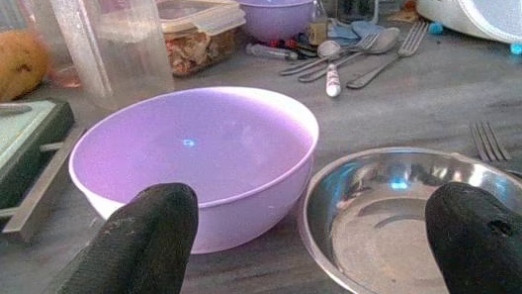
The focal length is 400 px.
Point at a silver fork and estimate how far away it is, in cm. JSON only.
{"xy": [415, 35], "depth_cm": 57.8}
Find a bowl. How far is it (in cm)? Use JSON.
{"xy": [239, 144], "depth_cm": 27.8}
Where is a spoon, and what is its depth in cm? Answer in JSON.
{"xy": [382, 45], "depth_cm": 52.8}
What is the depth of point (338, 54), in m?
0.512
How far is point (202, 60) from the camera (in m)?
0.480
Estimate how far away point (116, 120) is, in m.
0.257
